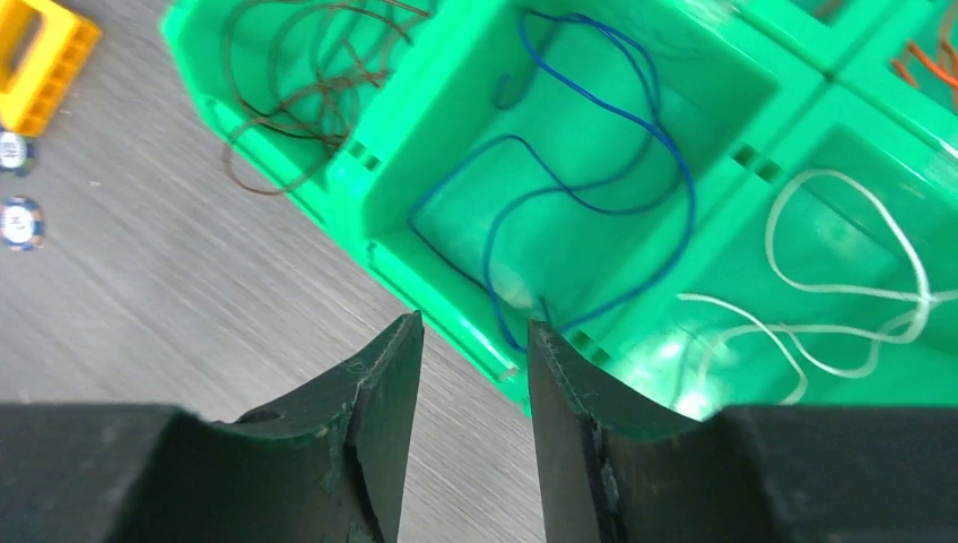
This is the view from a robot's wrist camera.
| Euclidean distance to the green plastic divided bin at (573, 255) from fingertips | 12.9cm |
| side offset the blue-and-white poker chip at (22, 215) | 34.0cm to the left |
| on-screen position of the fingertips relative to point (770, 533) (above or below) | above |
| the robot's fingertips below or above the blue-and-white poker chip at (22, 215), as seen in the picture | below |
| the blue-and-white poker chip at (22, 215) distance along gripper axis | 17.9cm |
